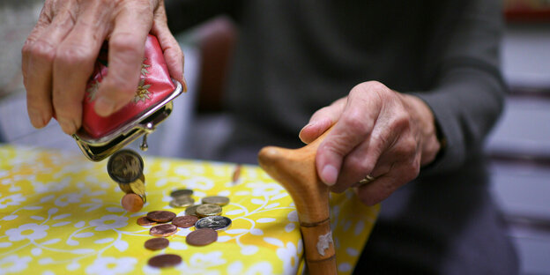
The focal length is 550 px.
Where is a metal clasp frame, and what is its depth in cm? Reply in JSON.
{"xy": [127, 130], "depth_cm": 34.7}
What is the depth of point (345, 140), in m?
0.337
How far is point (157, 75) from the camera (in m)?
0.358
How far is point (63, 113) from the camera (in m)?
0.344
